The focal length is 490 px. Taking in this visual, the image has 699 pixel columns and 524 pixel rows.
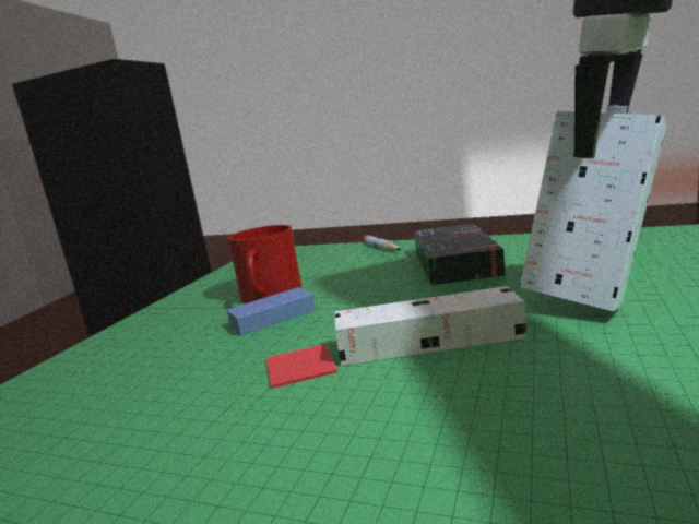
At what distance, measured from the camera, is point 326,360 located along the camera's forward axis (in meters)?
0.471

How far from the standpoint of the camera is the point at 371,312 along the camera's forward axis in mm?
479

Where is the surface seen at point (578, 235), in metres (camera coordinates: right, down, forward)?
(0.221, -0.026, 0.476)

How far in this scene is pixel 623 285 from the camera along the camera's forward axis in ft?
1.541

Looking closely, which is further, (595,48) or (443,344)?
(443,344)

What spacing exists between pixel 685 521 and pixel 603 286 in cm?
25.2

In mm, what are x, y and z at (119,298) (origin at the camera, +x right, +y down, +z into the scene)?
(-1259, 200, 2703)

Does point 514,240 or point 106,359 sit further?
point 514,240

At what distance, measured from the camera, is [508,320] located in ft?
1.503

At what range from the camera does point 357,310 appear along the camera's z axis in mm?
490

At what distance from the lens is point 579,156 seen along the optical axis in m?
0.425

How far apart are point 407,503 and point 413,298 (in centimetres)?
33.9

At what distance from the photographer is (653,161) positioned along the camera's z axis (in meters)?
0.445

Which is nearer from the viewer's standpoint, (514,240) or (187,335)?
(187,335)

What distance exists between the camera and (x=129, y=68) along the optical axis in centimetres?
234.8

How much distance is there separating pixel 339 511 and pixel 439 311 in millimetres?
216

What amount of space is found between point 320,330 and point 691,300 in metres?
0.381
